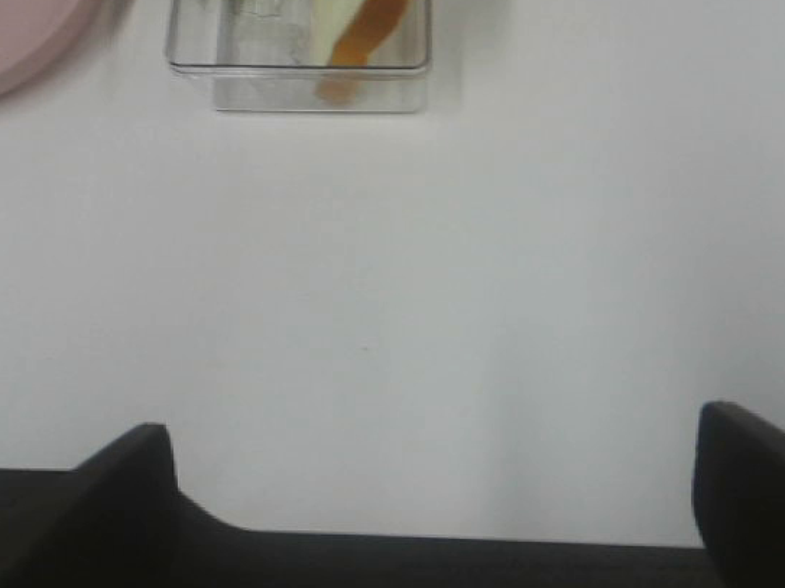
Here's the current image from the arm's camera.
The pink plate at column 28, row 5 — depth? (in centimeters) 41.4 centimeters
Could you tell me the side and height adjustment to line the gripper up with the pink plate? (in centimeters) 21.8 centimeters left, then 6.8 centimeters up
